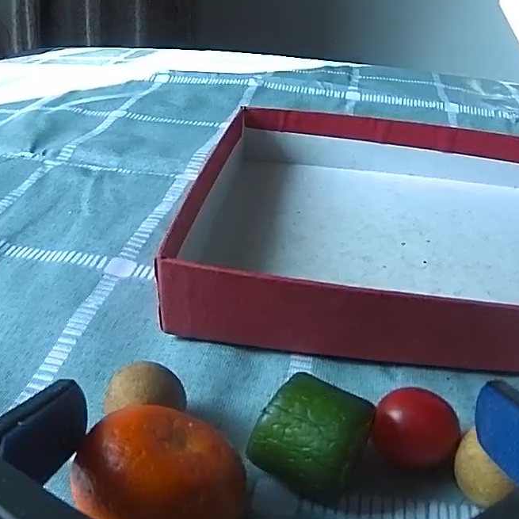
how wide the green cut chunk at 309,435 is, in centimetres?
2.9
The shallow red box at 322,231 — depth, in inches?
11.6
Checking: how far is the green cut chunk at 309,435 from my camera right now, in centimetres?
15.2
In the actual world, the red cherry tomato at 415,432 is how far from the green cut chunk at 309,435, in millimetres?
34
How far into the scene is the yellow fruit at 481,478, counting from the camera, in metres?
0.151
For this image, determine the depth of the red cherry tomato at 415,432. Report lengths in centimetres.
16.4
